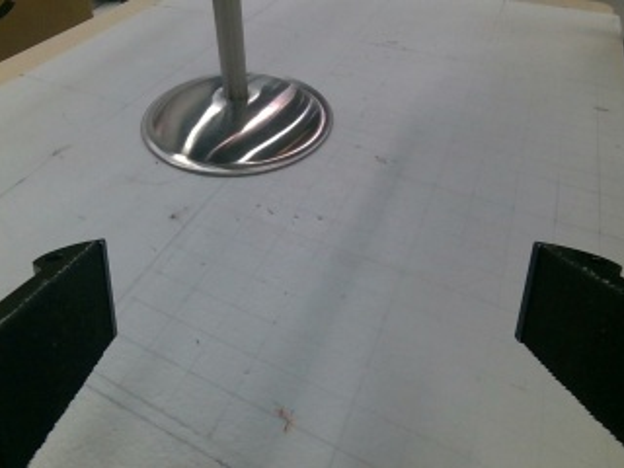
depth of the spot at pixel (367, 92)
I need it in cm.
About 36.5 centimetres

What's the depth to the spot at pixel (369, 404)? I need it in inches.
About 7.1 inches

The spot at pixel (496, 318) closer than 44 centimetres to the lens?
Yes

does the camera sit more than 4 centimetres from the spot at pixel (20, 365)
Yes

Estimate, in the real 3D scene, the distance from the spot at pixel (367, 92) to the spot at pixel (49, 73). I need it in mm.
About 295 millimetres

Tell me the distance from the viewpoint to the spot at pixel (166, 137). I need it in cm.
About 30.2 centimetres

